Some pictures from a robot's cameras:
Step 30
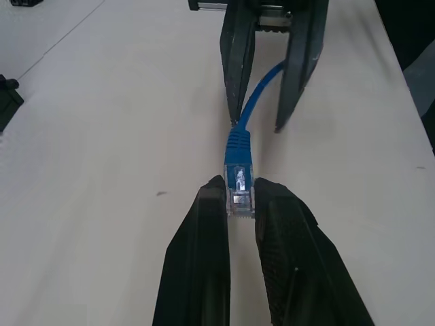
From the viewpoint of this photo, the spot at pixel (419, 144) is 171 mm away.
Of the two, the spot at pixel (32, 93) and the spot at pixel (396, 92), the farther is the spot at pixel (32, 93).
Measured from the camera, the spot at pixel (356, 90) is 208 mm away.
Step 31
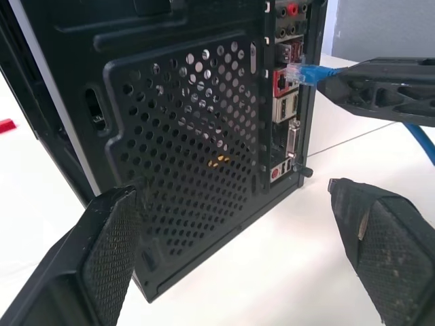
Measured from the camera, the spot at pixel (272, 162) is 236 mm away.
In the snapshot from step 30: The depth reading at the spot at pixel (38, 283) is 149 mm.
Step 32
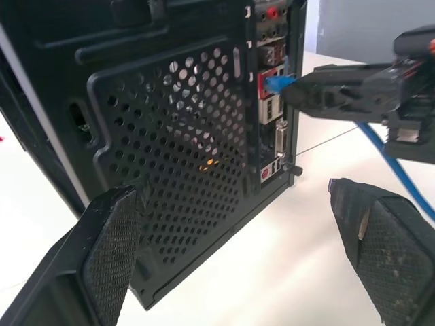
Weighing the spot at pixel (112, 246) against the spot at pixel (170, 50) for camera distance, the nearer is the spot at pixel (112, 246).
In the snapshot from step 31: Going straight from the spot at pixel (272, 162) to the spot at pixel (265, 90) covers 71 mm.
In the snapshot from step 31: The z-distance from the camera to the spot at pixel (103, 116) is 123 mm.
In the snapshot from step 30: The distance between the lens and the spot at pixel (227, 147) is 105 mm.
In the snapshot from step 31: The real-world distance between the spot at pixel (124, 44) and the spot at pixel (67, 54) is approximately 24 mm.
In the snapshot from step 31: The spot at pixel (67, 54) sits 103 mm from the camera.
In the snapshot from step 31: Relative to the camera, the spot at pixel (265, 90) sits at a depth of 188 mm.
